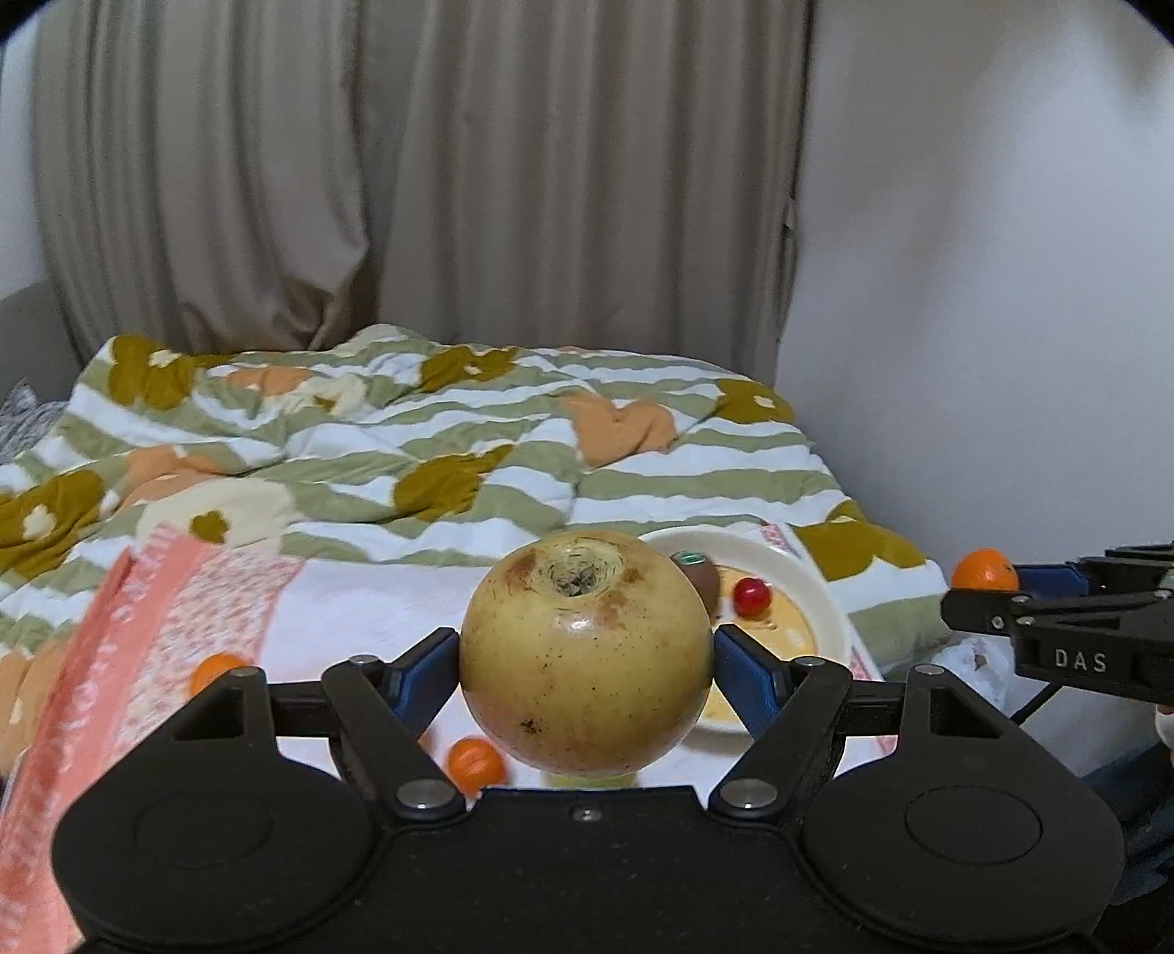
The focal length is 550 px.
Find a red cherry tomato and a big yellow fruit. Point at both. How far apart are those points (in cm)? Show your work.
Red cherry tomato: at (752, 594), depth ≈ 41.4 cm
Big yellow fruit: at (585, 634), depth ≈ 11.9 cm
Difference across the image ≈ 13.5 cm
Depth difference = 41.4 - 11.9 = 29.5 cm
Distance = √(difference across the image² + depth difference²) = √(13.5² + 29.5²) = 32.4 cm
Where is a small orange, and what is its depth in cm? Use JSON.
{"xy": [984, 568], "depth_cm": 19.5}
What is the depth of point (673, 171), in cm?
120.0
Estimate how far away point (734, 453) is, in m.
0.976
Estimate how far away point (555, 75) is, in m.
1.010
